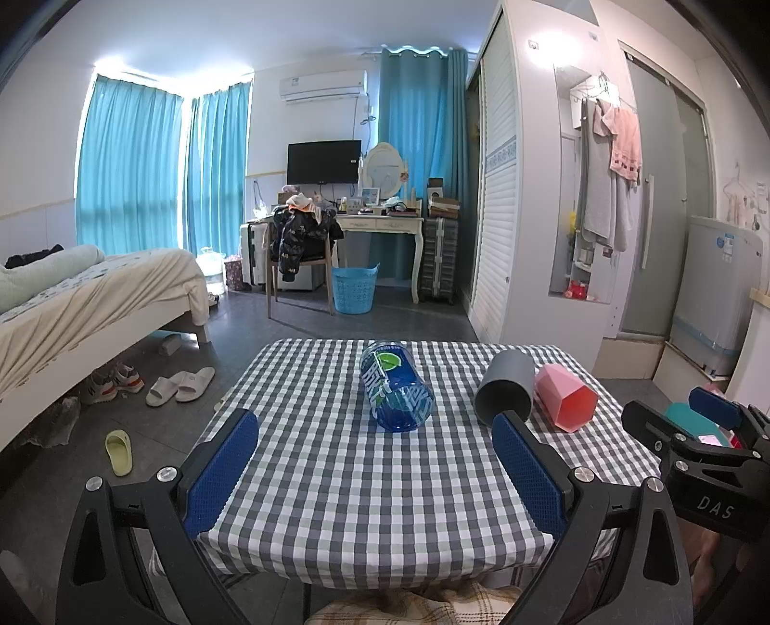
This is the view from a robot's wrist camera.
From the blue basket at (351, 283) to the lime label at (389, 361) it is 180.0 cm.
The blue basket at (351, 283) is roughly 30.4 cm across.
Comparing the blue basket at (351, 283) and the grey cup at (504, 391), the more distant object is the blue basket.
